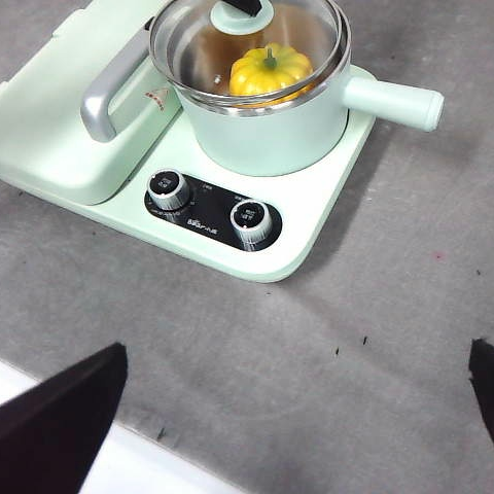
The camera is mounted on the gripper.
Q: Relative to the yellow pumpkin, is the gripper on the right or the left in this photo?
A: right
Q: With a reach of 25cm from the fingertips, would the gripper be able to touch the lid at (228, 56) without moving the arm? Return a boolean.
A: False
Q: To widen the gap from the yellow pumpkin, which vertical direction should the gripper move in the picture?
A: down
